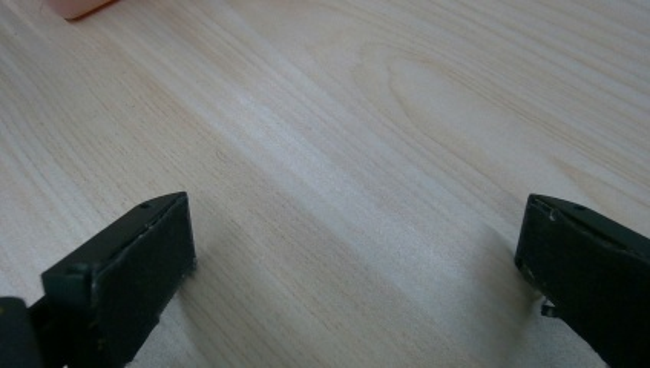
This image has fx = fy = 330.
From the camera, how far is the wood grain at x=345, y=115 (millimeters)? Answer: The camera is 125 millimeters from the wood grain at x=345, y=115.
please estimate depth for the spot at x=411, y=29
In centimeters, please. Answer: Depth: 14.5 centimeters.
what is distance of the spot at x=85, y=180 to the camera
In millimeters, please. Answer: Roughly 114 millimeters.
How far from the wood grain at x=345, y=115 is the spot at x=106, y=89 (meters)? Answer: Roughly 0.097 meters.
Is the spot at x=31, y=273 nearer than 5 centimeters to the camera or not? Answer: No.
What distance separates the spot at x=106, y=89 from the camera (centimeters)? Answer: 13.3 centimeters.
